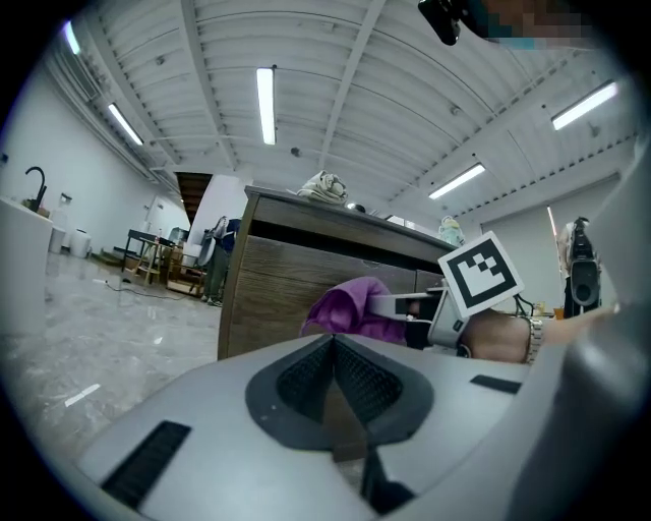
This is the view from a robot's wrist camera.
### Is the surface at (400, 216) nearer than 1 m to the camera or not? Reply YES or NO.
NO.

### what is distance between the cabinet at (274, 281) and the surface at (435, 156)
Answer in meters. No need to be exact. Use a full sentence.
From the cabinet at (274, 281) to the surface at (435, 156) it is 3.0 m.

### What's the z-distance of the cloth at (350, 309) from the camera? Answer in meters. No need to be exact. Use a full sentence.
The depth at the cloth at (350, 309) is 0.2 m.

